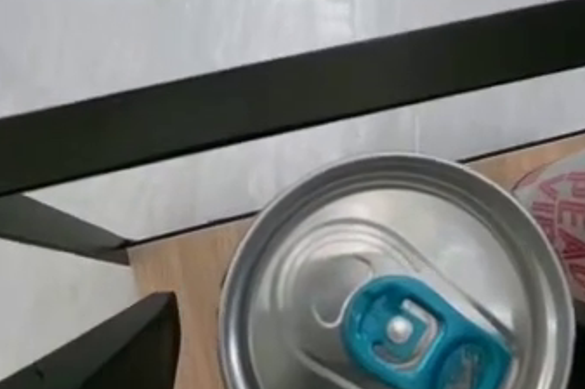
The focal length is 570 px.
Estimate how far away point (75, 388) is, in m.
0.07
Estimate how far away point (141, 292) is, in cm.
20.9
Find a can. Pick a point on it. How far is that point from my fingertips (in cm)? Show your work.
Where the fingertips would meet: at (348, 328), depth ≈ 10.9 cm
Can: at (398, 315), depth ≈ 8.7 cm
Forward = object depth − fingertip depth = 8.7 − 10.9 = -2.2 cm
Right of the fingertips ≈ 0.6 cm
Down from the fingertips ≈ -0.6 cm
Straight-line distance = √(forward² + right² + down²) = √((-2.2)² + 0.6² + (-0.6)²) = 2.4 cm
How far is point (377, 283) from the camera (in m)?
0.09
